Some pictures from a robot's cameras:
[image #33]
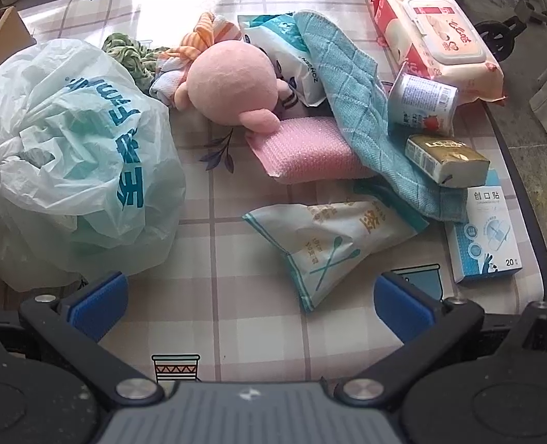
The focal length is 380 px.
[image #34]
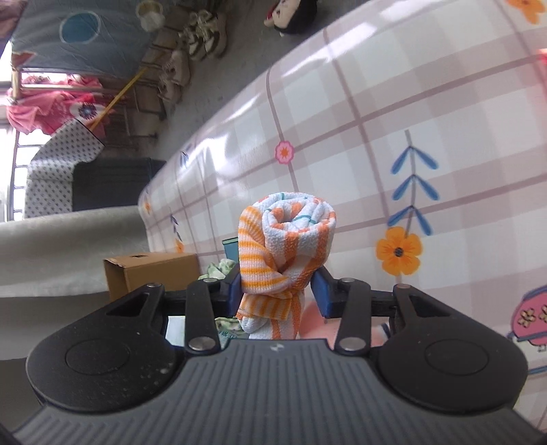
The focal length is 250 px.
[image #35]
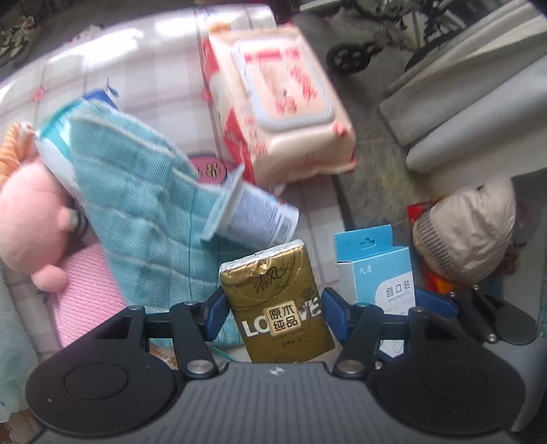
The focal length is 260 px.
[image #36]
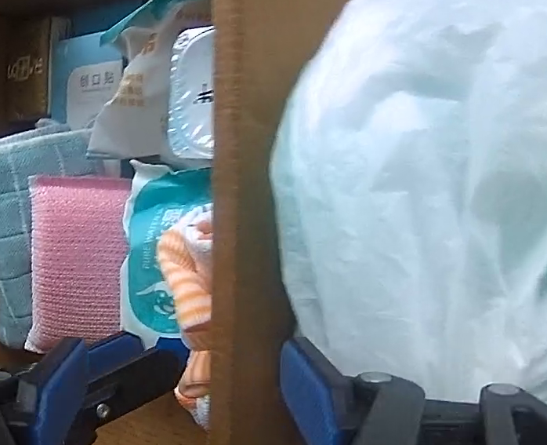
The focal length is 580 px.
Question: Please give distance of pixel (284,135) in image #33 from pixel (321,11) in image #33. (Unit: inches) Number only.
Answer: 9.0

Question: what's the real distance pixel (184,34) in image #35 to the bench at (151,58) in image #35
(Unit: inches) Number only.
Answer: 2.3

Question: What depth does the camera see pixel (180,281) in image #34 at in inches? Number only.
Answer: 13.6

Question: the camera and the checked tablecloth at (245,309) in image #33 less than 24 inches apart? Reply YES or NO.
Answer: YES.

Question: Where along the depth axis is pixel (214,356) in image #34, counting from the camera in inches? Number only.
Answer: 2.1

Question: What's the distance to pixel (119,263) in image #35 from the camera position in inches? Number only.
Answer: 5.7

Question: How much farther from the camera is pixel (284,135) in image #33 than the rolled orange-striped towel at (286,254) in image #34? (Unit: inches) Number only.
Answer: 9.2

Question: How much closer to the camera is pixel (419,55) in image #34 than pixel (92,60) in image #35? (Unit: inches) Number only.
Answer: 2.6

